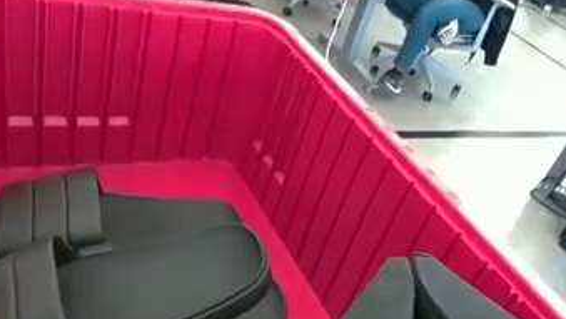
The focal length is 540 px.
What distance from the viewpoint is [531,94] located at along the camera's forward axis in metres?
4.026

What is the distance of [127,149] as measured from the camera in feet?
2.109

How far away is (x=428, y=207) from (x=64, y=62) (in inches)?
14.95

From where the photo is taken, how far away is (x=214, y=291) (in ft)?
1.308

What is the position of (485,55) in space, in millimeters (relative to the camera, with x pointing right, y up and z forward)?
(1304, 669, 3368)

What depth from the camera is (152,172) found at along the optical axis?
0.651m

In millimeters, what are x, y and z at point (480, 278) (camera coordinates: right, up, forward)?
(141, -85, 368)

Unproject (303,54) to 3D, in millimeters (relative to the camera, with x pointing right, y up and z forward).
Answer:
(23, 110, 578)

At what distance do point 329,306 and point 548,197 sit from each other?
2.564 meters

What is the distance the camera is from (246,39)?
0.618 m

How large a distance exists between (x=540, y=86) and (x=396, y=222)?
433.8 centimetres

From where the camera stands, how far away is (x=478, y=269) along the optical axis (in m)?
0.371

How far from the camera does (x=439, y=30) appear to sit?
3117 mm

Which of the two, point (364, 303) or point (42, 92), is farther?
point (42, 92)

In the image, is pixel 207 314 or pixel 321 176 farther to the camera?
pixel 321 176

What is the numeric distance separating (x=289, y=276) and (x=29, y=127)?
0.303 m

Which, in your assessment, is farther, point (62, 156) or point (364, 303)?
point (62, 156)

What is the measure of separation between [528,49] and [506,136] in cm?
217.0

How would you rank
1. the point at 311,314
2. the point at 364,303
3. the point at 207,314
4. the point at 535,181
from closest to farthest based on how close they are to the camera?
the point at 364,303, the point at 207,314, the point at 311,314, the point at 535,181

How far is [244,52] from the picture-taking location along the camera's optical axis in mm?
626

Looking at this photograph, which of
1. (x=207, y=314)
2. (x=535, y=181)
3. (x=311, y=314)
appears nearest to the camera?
(x=207, y=314)

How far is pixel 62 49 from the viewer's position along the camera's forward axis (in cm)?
55.2

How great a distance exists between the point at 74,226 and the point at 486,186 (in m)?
2.552
